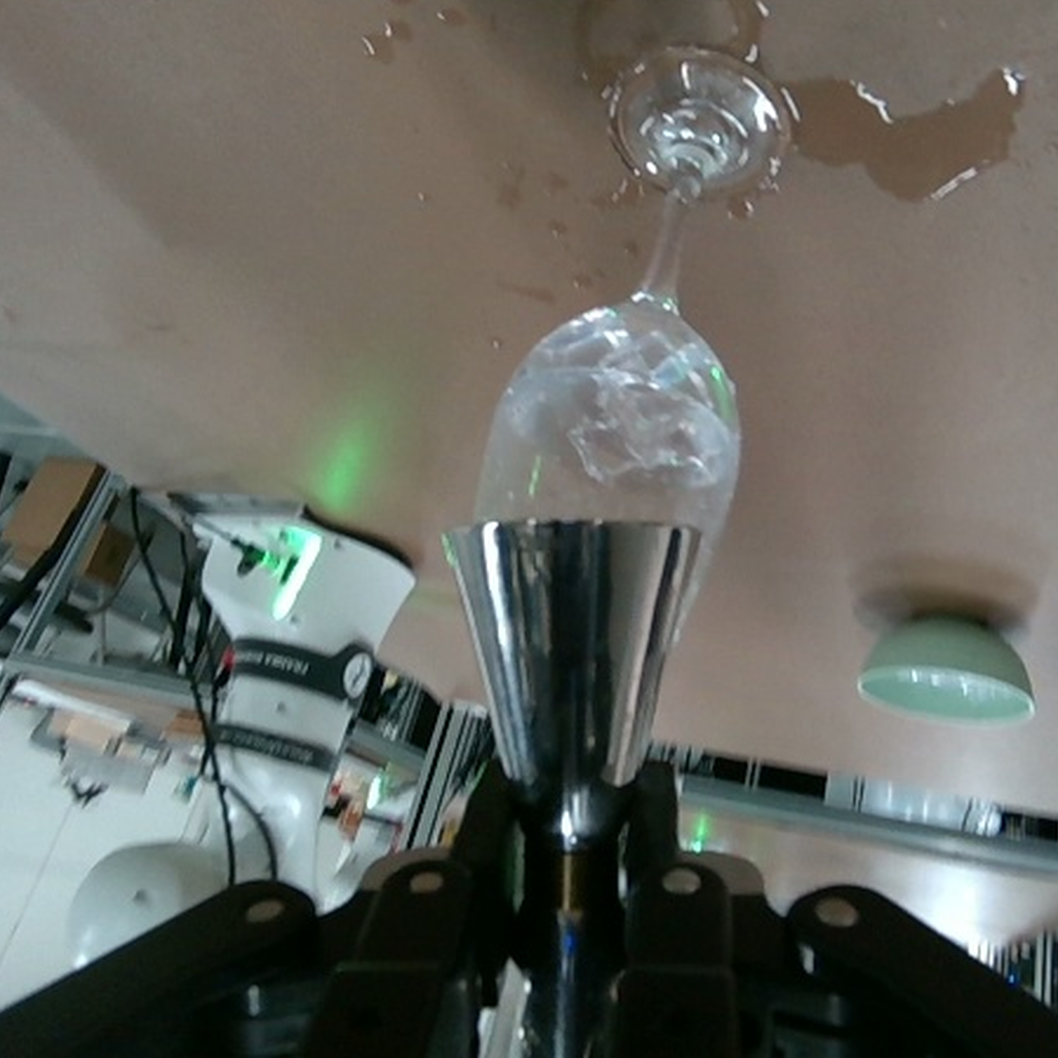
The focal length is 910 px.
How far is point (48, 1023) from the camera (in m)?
0.09
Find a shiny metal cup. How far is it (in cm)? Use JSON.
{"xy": [570, 600], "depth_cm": 13.2}
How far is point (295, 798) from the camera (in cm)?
77.6
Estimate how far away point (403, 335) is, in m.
0.52
